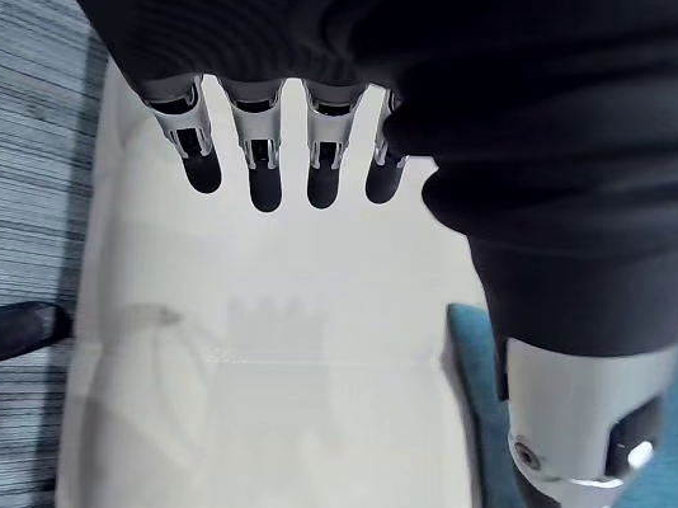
At what distance from the camera does the spot at (475, 144) appear? I need it in cm. about 5.6 cm
What's the camera depth reading for the spot at (41, 442)? I need it in cm. about 55.1 cm
Find the distance between the spot at (604, 142) and the spot at (198, 278). I need it in cm. about 25.8 cm
